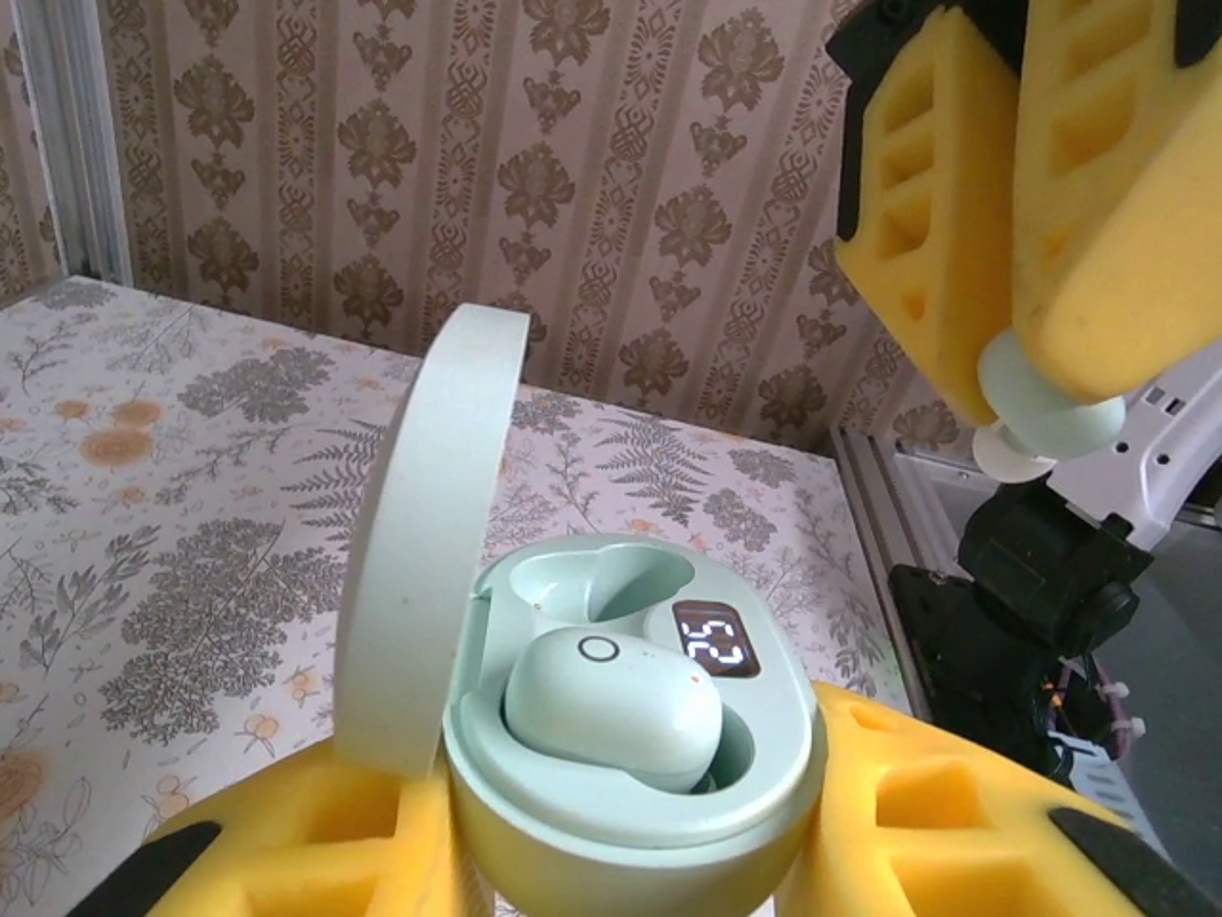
the on-screen vertical direction for getting the pale mint earbud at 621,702 to the lid is up
Sliding the charging case at 569,835 over to the lid would move it in the image in this vertical direction: up.
from the camera's view, the pale mint earbud is, relative to the lid, on the right.
